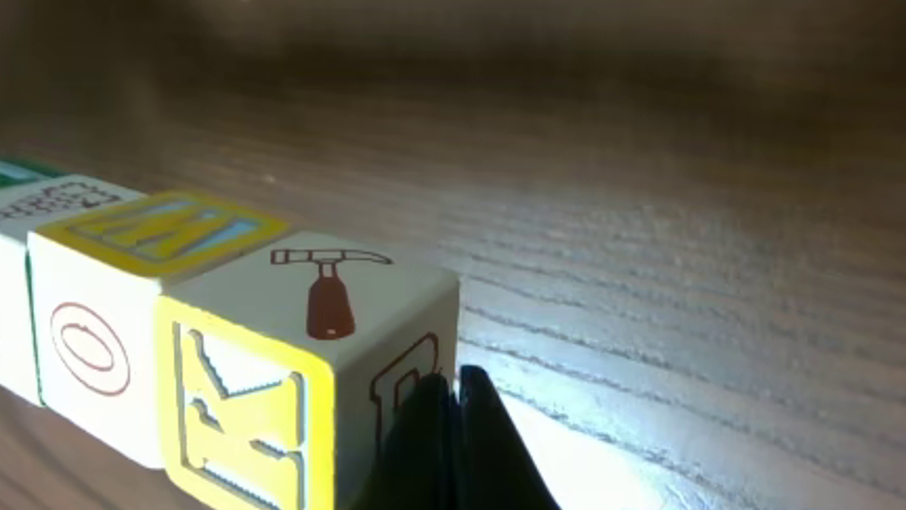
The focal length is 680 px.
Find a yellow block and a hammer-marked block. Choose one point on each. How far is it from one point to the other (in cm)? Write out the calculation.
Yellow block: pixel (250, 439), depth ≈ 8.7 cm
Hammer-marked block: pixel (305, 334), depth ≈ 8.5 cm
Difference across the image ≈ 1.6 cm
Depth difference = 8.7 − 8.5 = 0.2 cm
Distance = √(difference across the image² + depth difference²) = √(1.6² + 0.2²) = 1.6 cm
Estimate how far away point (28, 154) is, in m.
0.257
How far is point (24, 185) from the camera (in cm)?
13.7
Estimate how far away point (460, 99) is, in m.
0.186
